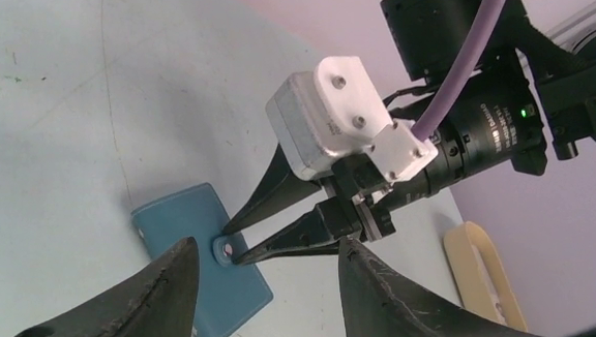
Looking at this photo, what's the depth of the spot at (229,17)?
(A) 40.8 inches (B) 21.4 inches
(B)
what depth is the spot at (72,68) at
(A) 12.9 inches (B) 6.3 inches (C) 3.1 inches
(A)
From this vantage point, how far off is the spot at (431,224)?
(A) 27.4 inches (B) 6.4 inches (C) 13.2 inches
(A)
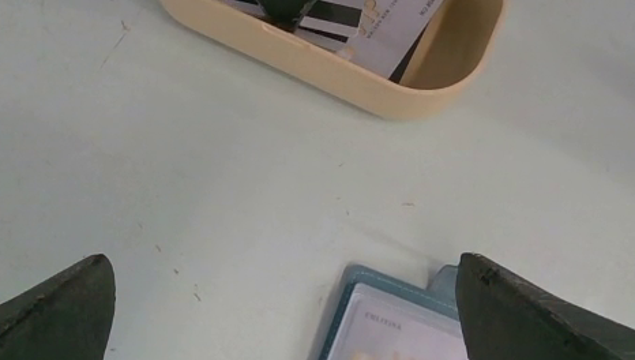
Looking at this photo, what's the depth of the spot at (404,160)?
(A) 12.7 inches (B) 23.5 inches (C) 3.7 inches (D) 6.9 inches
(A)
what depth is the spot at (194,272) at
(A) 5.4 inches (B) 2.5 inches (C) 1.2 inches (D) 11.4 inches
(D)
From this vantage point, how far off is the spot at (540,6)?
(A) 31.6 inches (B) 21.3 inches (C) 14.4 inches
(C)
